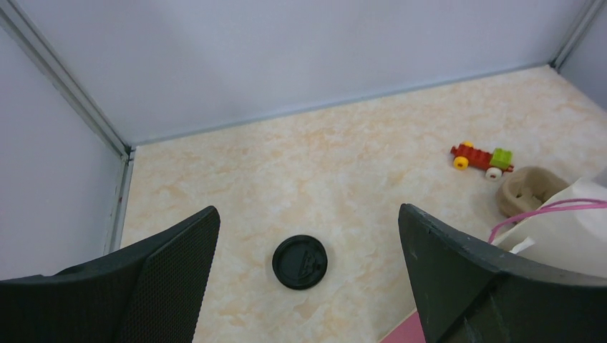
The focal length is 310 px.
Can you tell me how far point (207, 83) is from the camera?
702mm

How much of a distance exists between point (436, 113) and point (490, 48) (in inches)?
9.56

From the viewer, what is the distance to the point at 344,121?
0.758 m

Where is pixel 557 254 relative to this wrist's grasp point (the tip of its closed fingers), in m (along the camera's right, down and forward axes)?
(0.291, 0.077, 0.208)

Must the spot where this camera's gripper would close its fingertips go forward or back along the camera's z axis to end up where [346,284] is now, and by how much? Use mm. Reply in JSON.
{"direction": "forward", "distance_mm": 369}

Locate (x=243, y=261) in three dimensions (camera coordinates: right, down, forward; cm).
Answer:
(-11.8, 16.2, 55.5)

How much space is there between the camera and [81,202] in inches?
23.78

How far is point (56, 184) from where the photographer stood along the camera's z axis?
550 millimetres

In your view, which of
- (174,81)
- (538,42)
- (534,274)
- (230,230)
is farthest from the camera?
(538,42)

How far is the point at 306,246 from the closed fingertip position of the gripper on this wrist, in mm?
407

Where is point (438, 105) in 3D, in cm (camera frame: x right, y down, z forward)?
(32.4, -16.6, 76.9)

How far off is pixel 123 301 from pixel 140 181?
697 millimetres

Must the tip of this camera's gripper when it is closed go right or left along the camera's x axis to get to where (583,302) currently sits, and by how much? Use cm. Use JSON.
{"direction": "right", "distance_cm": 4.4}

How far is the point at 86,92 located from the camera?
2.139 feet

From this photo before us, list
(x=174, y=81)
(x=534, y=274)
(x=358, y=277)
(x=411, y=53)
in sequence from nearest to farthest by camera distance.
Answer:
(x=534, y=274) → (x=358, y=277) → (x=174, y=81) → (x=411, y=53)

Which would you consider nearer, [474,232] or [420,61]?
[474,232]

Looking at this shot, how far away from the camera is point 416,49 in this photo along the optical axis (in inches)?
29.55

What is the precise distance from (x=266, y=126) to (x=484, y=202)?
507 mm

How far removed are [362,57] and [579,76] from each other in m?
0.605

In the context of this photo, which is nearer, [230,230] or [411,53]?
[230,230]

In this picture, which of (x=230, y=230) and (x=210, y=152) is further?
(x=210, y=152)

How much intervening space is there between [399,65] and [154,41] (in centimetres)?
56.2

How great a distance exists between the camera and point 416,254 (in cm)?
12.3

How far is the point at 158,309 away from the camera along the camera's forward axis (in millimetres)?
89

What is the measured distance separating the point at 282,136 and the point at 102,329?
685mm

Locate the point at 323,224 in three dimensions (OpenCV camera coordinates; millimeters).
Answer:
(28, 101, 590)

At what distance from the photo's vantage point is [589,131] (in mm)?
686
